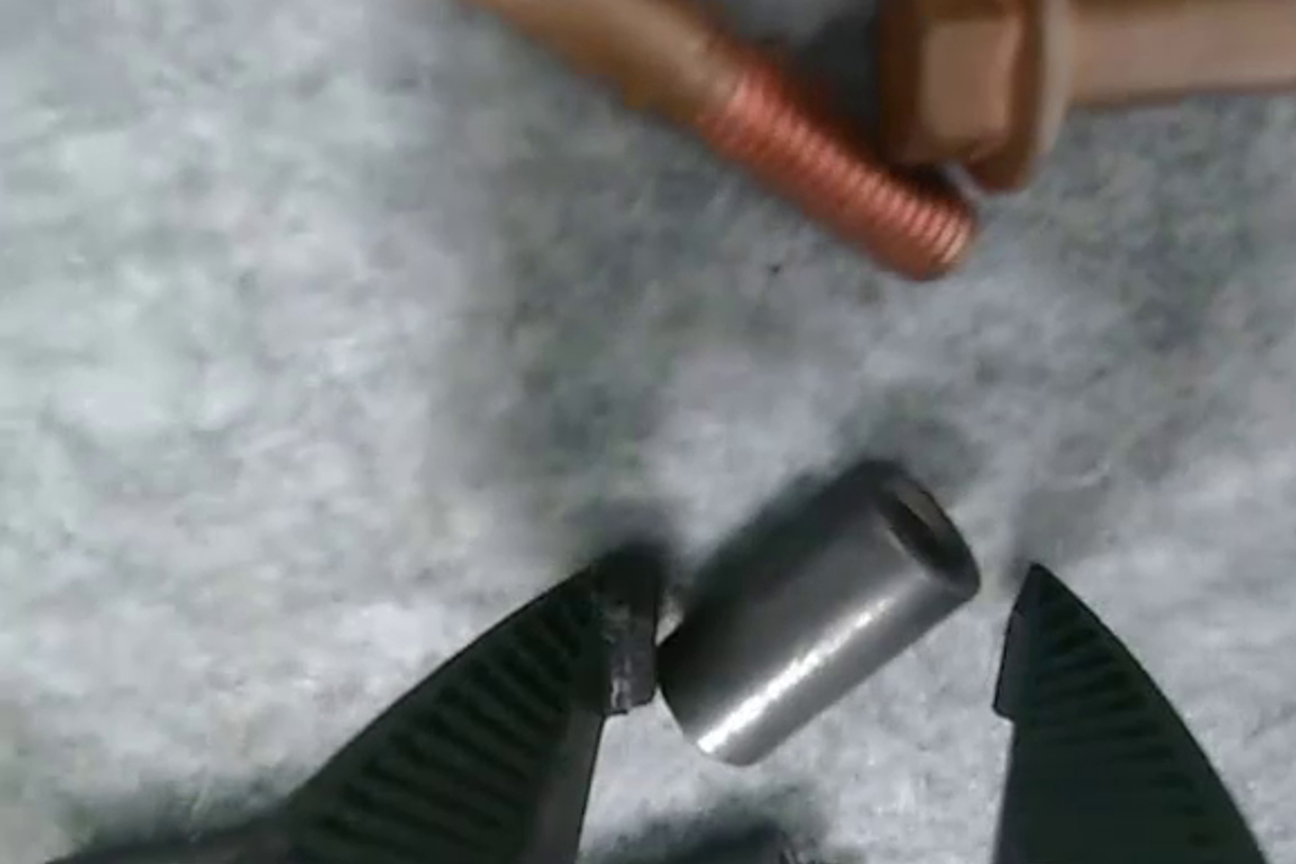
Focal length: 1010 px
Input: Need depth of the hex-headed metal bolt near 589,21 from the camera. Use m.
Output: 0.076 m
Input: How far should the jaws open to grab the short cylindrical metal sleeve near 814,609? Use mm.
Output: 21 mm
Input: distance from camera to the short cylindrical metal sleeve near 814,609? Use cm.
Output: 10.5 cm
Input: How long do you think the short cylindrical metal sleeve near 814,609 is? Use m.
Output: 0.037 m
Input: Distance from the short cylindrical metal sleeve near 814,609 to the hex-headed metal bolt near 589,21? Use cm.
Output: 6.0 cm
